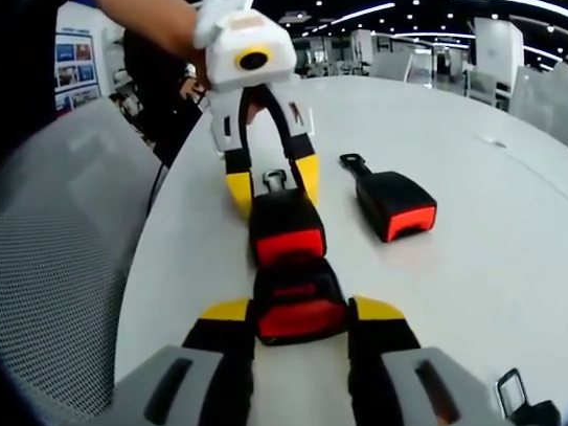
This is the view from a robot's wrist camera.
Question: What's the depth of the spot at (228, 149) in this frame?
Answer: 19 cm.

Question: depth of the spot at (425, 43) relative to the spot at (111, 275), how much more
Answer: 344 cm.

Question: Estimate how far from the lens the spot at (126, 82) is.
Answer: 147 cm.

Question: The spot at (380, 27) is how far from the camera?
Answer: 400 cm.

Question: From the camera, how far is the spot at (372, 118)?
Answer: 43 cm.

Question: Distance of the spot at (412, 35) from the lens?
Answer: 368 cm.

Question: What's the distance between the spot at (228, 149) and the spot at (425, 43)?
Answer: 671 cm.

